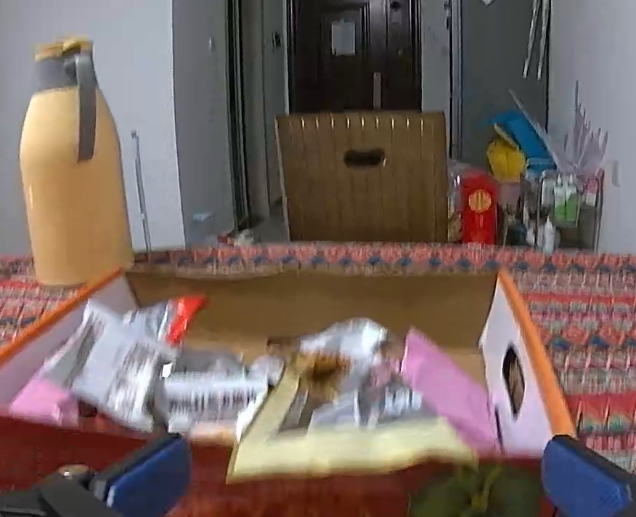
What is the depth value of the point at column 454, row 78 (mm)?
Its depth is about 2843 millimetres.
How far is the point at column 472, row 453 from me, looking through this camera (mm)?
Looks like 191 millimetres.
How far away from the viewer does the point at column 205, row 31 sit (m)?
It's 3.013 metres away.
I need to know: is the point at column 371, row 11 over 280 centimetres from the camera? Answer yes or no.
Yes
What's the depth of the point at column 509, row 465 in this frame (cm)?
The depth is 19.2 centimetres.
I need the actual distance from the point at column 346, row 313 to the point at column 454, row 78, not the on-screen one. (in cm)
roughly 273.6 centimetres
